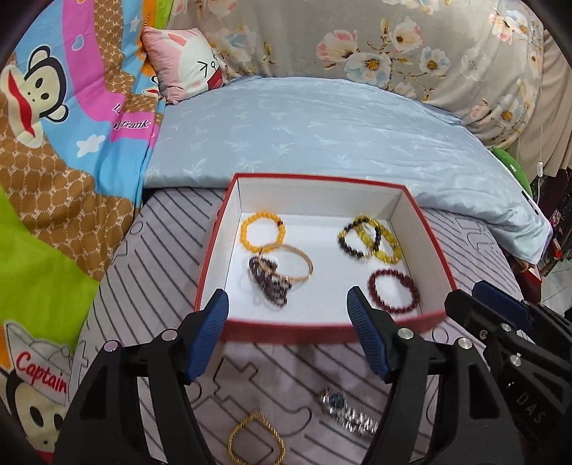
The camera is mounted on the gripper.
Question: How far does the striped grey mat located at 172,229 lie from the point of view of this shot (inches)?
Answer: 10.9in

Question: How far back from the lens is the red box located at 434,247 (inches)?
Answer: 7.8in

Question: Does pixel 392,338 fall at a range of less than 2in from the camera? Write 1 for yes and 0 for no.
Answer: 0

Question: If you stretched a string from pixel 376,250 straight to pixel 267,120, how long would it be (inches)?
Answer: 15.2in

